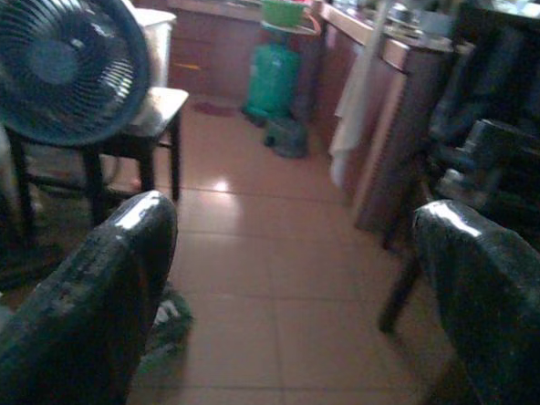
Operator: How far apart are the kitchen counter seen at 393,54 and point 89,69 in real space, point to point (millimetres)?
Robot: 908 mm.
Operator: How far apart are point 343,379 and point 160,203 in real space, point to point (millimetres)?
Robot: 883 mm.
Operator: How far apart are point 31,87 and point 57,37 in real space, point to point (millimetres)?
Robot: 78 mm.
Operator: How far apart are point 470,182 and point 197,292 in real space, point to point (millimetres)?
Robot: 724 mm.
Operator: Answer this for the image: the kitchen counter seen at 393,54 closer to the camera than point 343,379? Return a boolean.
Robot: False
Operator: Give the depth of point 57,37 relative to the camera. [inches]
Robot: 19.0 in.
